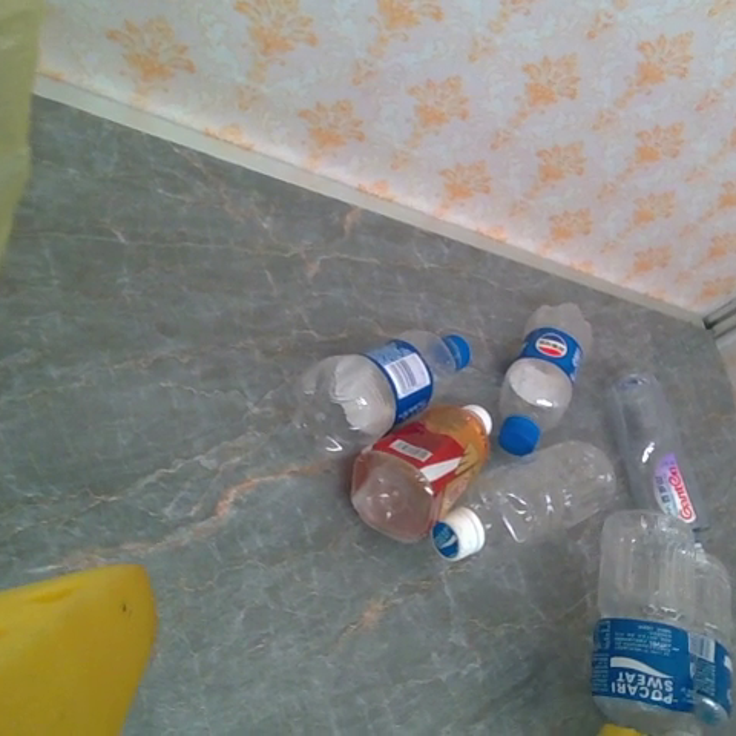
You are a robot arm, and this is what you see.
Prompt: if the hand moves 500 mm straight ahead, does it still fall short of the red-orange labelled bottle at (416,476)
Reply YES or NO.
Response: NO

Prompt: How far apart sideways are the gripper tips and the red-orange labelled bottle at (416,476), and in what direction (mm)?
Response: 17 mm to the left

